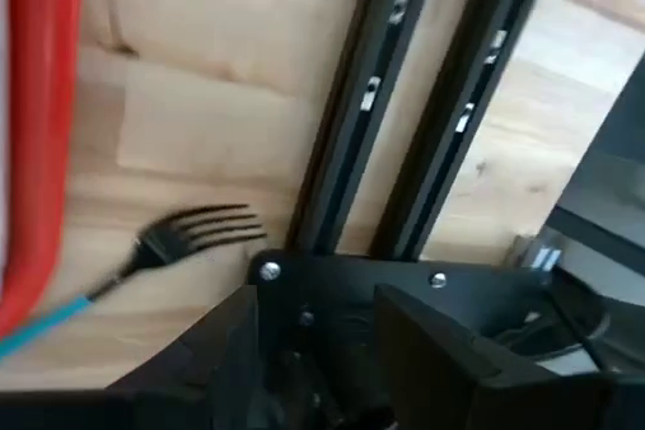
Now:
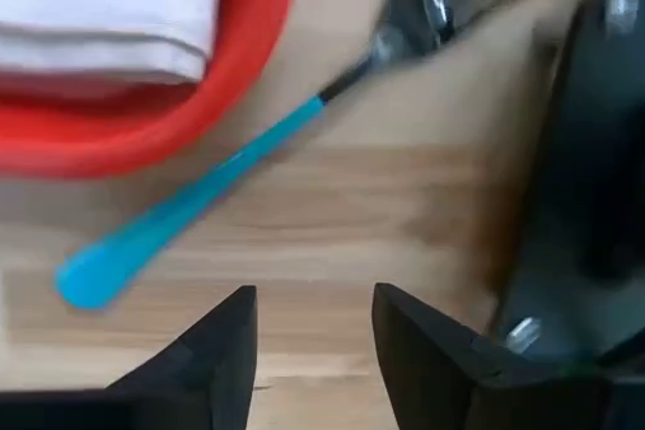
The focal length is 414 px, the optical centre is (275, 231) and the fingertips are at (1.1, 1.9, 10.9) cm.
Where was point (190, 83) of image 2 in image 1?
out of view
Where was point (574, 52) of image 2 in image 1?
[252, 281]
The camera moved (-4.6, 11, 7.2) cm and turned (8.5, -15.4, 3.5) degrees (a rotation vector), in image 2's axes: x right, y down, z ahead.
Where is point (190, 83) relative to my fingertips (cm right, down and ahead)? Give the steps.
Same point in image 1: out of view, so can't triangulate
Depth ≈ 11.5 cm
Right of the camera = (x − centre x) × depth ÷ focal length = (190 − 275) × 11.5 ÷ 414 = -2.4 cm
Down from the camera = (y − centre y) × depth ÷ focal length = (83 − 231) × 11.5 ÷ 414 = -4.1 cm
From the fingertips = (right, down, depth) − fingertips = (-2.4, -4.1, 11.5) − (1.1, 1.9, 10.9) = (-3.5, -6.0, 0.6) cm
If I closed now, would that point be between the fingertips? no
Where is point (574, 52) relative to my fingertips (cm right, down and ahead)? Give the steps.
Same point in image 1: (252, 281)
Lens distortion: small
Without the rotation = (252, 281) rotated by (-8.5, 15.4, -3.5) degrees = (371, 345)
Disparity in y = 345 − 52 = 293 px
Pixels from centre = 345 − 231 = 114 px
Depth = (focal length × move down − pixels from centre × move ahead) ÷ disparity = (414 × 11 − 114 × 7.2) ÷ 293 = (4554 − 820.8) ÷ 293 = 3733.2 ÷ 293 = 12.7 cm
Right of the camera ≈ 9.3 cm
Down from the camera ≈ -5.6 cm
From the fingertips = (right, down, depth) − fingertips = (9.3, -5.6, 12.7) − (1.1, 1.9, 10.9) = (8.2, -7.5, 1.8) cm
If I closed now, would that point be between the fingertips? no
